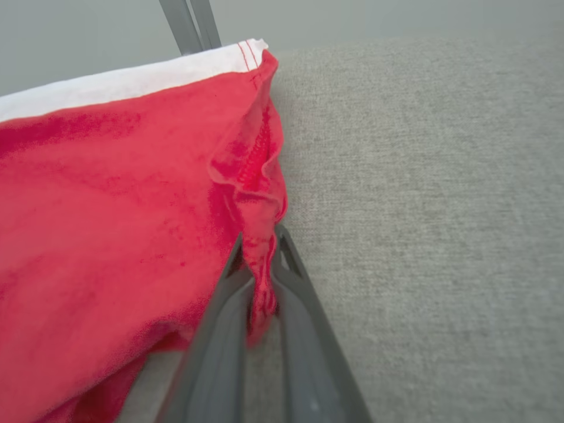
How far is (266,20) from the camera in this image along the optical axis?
448 millimetres

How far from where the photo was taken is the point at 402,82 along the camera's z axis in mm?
161

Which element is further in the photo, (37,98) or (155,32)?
(155,32)

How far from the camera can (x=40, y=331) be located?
0.089m

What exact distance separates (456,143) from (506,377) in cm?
8.9

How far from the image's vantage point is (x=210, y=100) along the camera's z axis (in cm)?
15.5

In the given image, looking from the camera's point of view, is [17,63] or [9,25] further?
[17,63]

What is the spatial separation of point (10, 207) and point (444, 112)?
0.214 meters

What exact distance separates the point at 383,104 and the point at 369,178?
0.170ft

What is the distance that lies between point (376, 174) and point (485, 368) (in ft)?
0.238

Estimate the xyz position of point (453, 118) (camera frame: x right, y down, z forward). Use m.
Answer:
(0.078, -0.042, 0.139)

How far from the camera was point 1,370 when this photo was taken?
0.083 m

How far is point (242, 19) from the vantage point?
1.463 feet

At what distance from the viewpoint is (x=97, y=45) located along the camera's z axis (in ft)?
1.546

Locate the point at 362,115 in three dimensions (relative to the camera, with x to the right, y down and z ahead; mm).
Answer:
(39, -47, 147)

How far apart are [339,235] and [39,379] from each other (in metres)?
0.109

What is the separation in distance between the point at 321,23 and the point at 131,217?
0.462 meters

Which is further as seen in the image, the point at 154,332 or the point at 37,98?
the point at 37,98

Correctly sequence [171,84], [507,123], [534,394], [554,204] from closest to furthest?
[534,394]
[554,204]
[507,123]
[171,84]

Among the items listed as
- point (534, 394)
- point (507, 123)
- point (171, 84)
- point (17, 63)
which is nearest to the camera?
point (534, 394)

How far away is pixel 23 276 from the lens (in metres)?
0.102

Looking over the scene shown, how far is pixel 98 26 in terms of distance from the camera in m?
0.446

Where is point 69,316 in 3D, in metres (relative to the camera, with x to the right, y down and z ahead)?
(-0.073, 0.036, 0.091)
